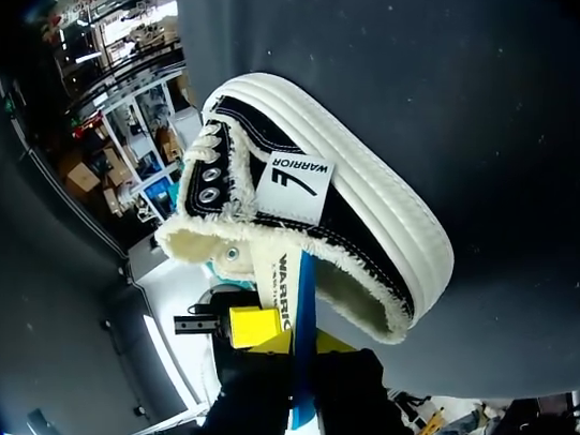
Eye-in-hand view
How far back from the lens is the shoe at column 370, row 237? About 8.8 centimeters.
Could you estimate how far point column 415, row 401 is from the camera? Maybe 175.2 centimeters.
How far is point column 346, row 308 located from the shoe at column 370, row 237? It's about 5.5 centimeters.
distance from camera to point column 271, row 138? 12.3 centimeters from the camera.
